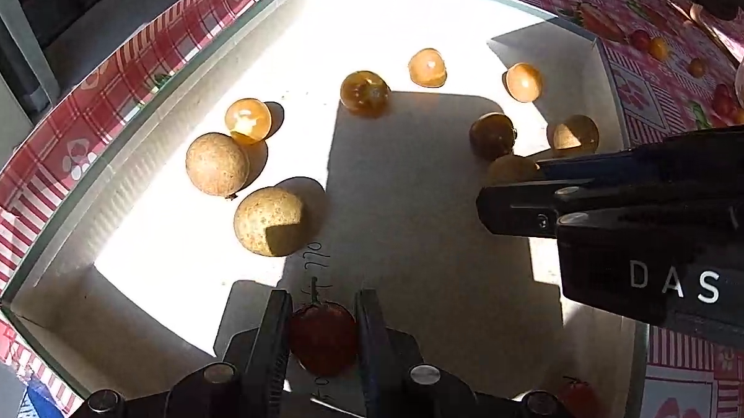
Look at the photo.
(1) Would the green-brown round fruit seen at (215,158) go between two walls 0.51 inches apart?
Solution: nope
